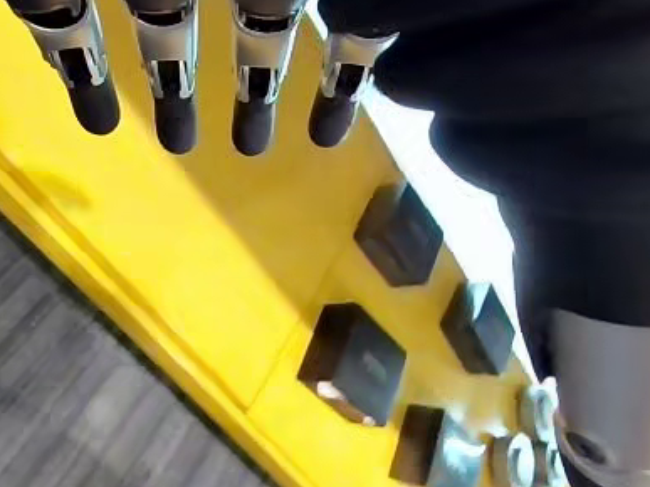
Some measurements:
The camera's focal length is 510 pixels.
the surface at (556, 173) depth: 7 centimeters.
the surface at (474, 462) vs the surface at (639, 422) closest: The surface at (639, 422).
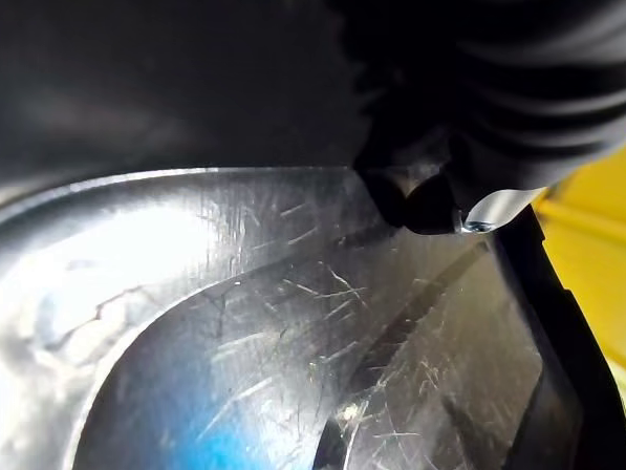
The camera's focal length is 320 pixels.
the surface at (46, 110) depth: 8 centimeters.
